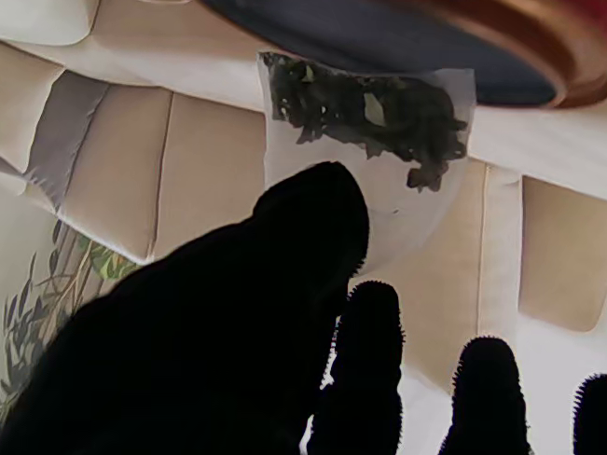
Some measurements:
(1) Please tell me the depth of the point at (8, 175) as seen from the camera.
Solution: Approximately 0.732 metres.
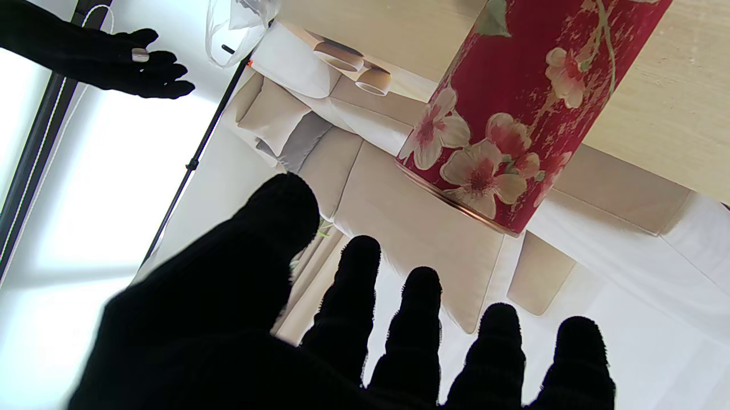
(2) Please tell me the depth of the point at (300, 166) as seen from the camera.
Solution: Approximately 0.857 metres.
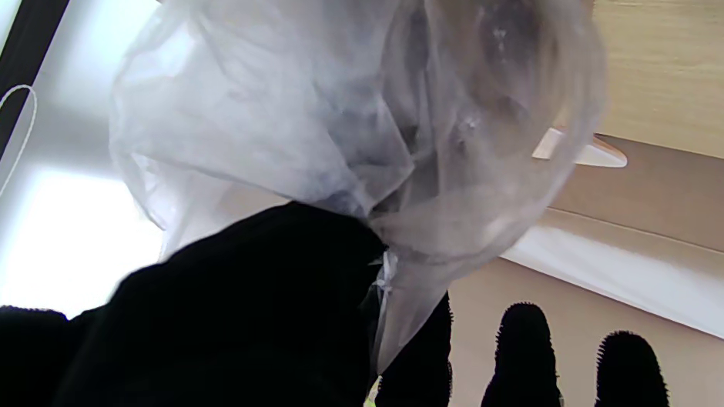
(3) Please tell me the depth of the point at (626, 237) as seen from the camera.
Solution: Approximately 0.460 metres.
